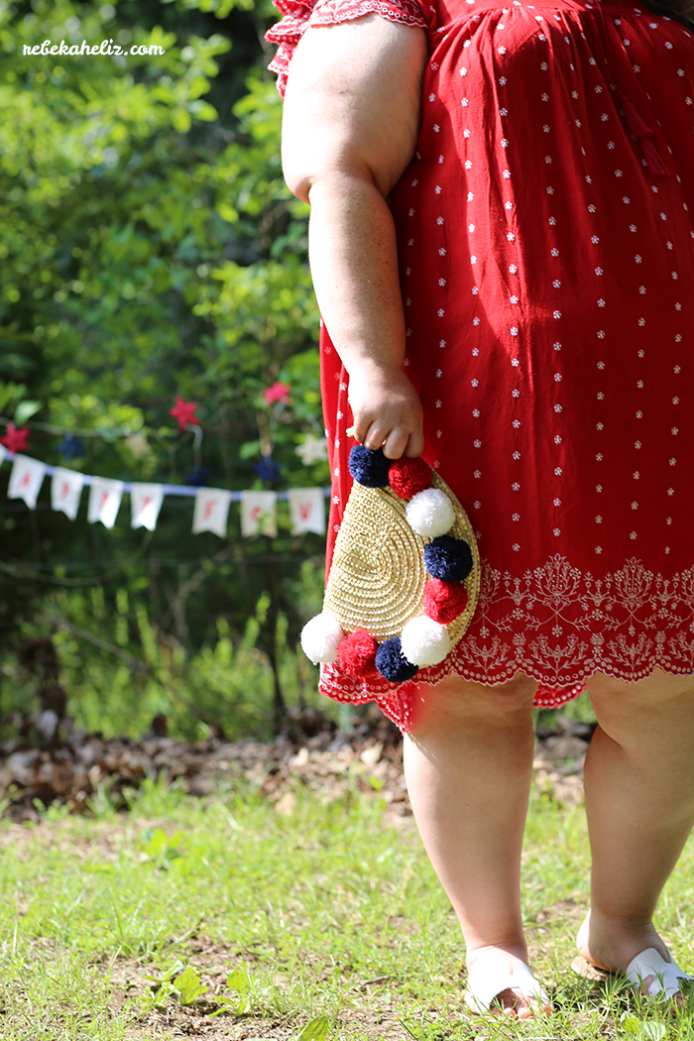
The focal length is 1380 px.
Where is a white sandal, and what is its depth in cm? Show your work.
Location: (498, 984)
Edge pixels: (465, 991), (540, 983)
Span in pixels = sqrt((540 - 465)^2 + (991 - 983)^2) = 75 px
Actual span ≈ 11.0 cm
Distance = focal length * actual span / span in pixels = 1380 * 11.0 / 75 = 202.4 cm
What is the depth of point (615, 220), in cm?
188.7
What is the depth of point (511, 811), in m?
2.030
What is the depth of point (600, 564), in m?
1.880
